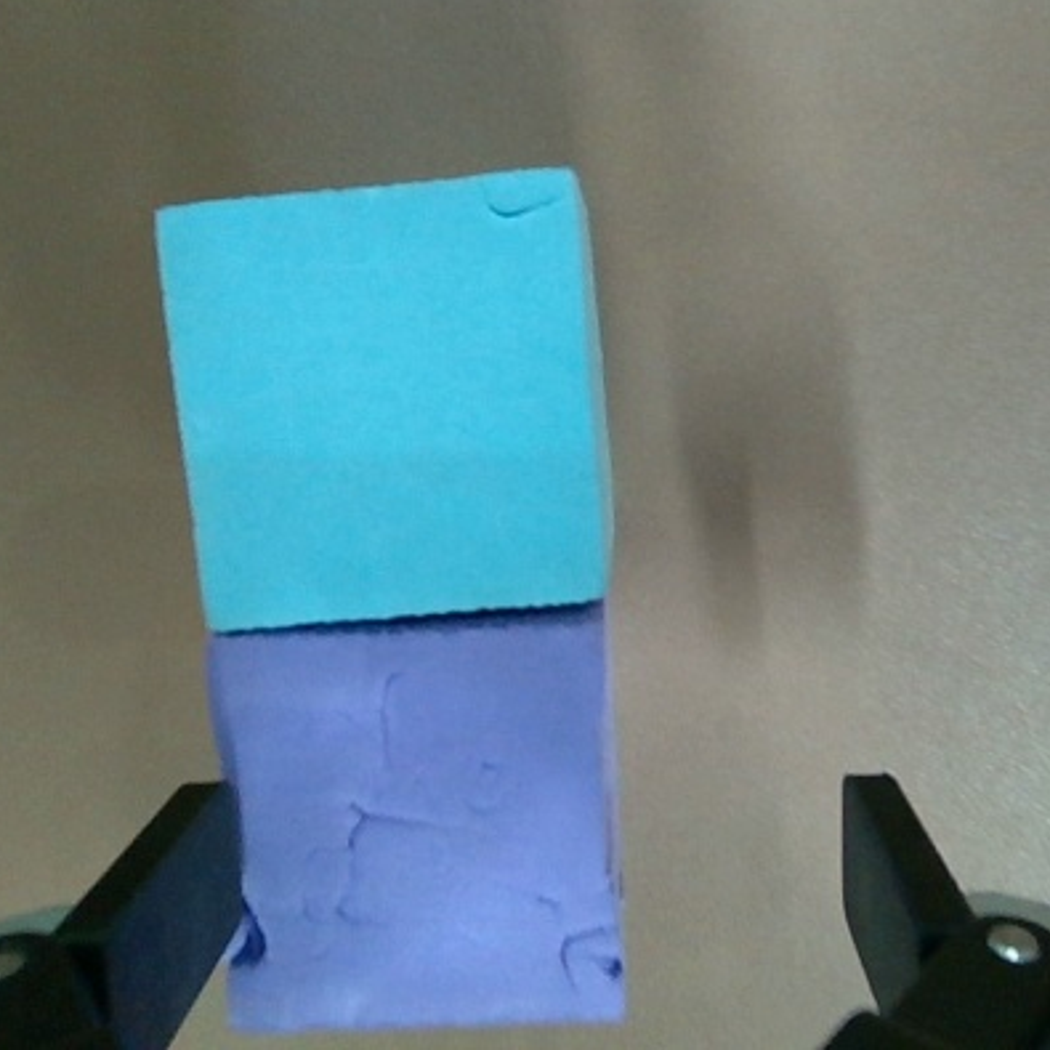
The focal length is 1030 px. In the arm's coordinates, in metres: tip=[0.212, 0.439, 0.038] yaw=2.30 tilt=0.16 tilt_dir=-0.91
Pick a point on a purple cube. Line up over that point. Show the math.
Purple cube: pixel (426, 825)
Where the gripper would land: (541, 790)
Offset right in the picture ≈ -0.014 m
Offset up in the picture ≈ 0.001 m
Picture right, in the arm's axes = (cos(yaw), sin(yaw)) = (cos(2.30), sin(2.30)) = (-0.666, 0.746)
Picture up, in the arm's axes = (-sin(yaw), cos(yaw)) = (-0.746, -0.666)
Move = offset right × picture right + offset up × picture up = -0.014 × (-0.666, 0.746) + 0.001 × (-0.746, -0.666) = (0.009, -0.011) m
New position = tip + move = (0.212, 0.439) + (0.009, -0.011) = (0.221, 0.428) m
Distance to move = √(0.009² + (-0.011)²) = 0.014 m
Lined up already (within 0.02 m)? 0.014 < 0.02, so yes
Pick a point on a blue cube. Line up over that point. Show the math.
Blue cube: pixel (392, 410)
Where the gripper would land: (541, 790)
Offset right in the picture ≈ -0.016 m
Offset up in the picture ≈ 0.062 m
Picture right, in the arm's axes = (cos(yaw), sin(yaw)) = (cos(2.30), sin(2.30)) = (-0.666, 0.746)
Picture up, in the arm's axes = (-sin(yaw), cos(yaw)) = (-0.746, -0.666)
Move = offset right × picture right + offset up × picture up = -0.016 × (-0.666, 0.746) + 0.062 × (-0.746, -0.666) = (-0.036, -0.053) m
New position = tip + move = (0.212, 0.439) + (-0.036, -0.053) = (0.176, 0.386) m
Distance to move = √((-0.036)² + (-0.053)²) = 0.064 m
Lined up already (within 0.02 m)? 0.064 ≥ 0.02, so no
